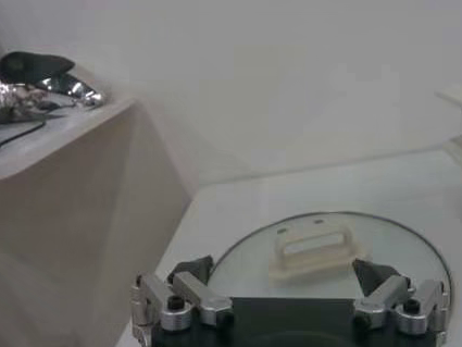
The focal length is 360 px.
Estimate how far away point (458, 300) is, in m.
0.354
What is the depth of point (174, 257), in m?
0.522
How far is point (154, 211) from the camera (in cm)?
77.3
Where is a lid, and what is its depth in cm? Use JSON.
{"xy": [291, 261], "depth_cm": 39.7}
